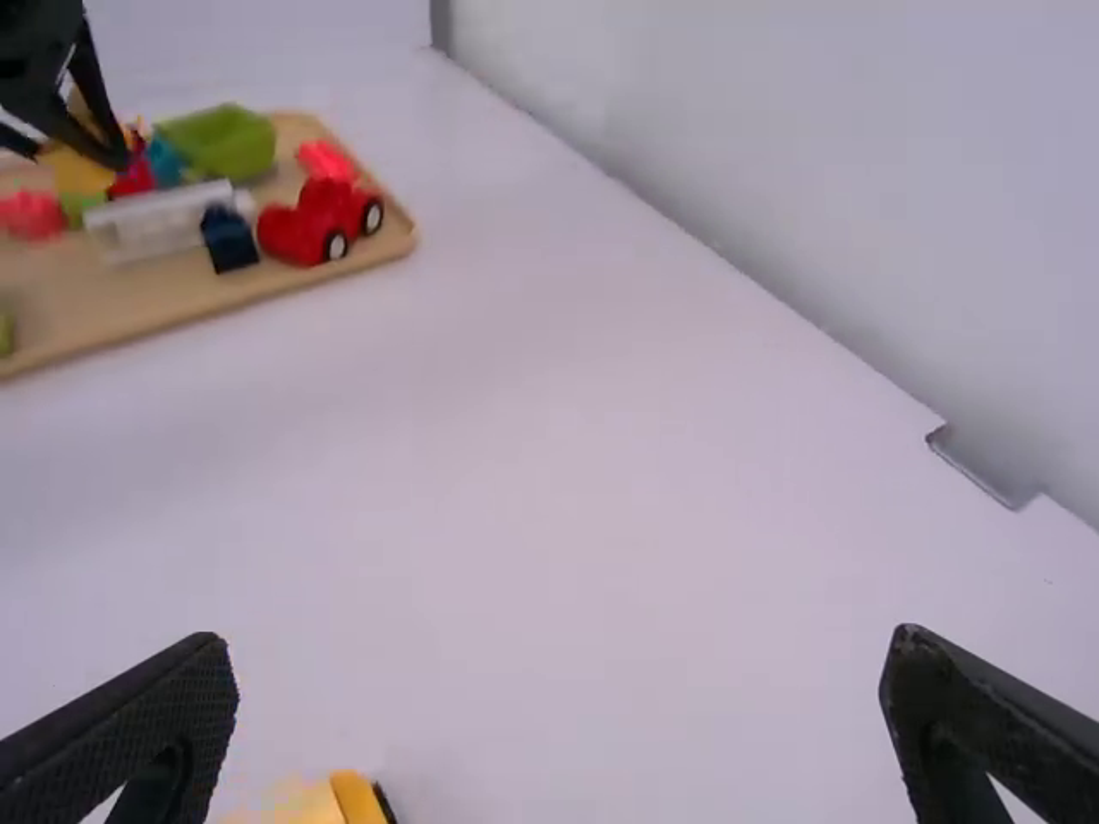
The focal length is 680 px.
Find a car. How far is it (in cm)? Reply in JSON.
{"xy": [311, 232], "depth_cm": 47.5}
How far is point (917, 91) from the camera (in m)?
0.40
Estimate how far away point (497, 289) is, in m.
0.49
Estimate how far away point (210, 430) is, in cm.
38.6
